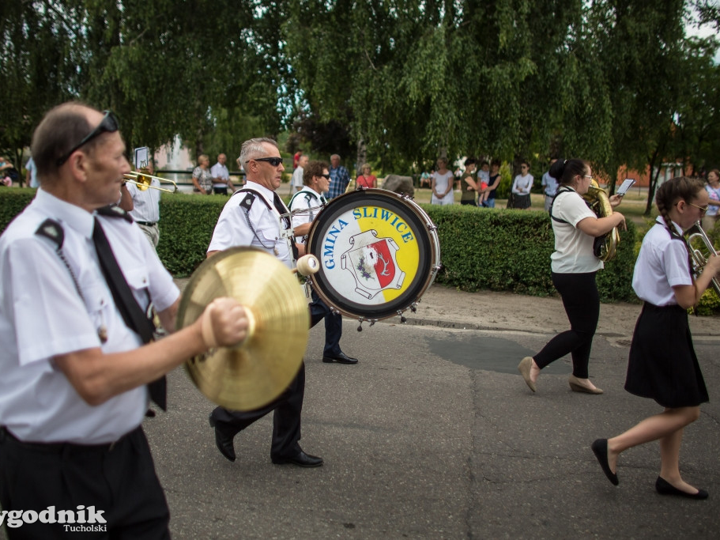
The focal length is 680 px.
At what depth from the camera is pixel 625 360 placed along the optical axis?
658 cm

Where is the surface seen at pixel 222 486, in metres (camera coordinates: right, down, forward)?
(-0.76, 1.20, 3.80)

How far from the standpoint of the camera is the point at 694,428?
4.75m

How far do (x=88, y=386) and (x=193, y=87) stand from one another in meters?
16.4

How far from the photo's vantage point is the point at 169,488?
377 cm

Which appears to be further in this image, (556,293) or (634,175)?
(634,175)

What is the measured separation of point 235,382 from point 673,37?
16.3 m

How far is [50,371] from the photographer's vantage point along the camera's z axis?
5.55ft

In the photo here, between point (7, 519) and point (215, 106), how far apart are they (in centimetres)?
1695

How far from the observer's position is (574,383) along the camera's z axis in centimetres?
550

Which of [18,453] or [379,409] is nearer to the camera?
[18,453]

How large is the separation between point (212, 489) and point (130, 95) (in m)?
14.2

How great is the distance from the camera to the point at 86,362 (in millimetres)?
1607

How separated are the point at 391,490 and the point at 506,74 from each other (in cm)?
1098

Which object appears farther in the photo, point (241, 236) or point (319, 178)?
point (319, 178)

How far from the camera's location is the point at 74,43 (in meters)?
16.8

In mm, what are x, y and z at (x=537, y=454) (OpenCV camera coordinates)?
(1113, 1153, 4271)

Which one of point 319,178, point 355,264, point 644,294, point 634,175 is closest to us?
point 644,294

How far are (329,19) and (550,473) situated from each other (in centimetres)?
1294

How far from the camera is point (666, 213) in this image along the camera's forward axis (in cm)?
369

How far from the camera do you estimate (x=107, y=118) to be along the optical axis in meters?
1.80

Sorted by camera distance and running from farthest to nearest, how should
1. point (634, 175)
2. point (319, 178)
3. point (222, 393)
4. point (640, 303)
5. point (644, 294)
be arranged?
point (634, 175) > point (640, 303) > point (319, 178) > point (644, 294) > point (222, 393)

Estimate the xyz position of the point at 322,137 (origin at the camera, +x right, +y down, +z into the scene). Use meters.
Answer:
(-1.91, -6.65, 34.53)
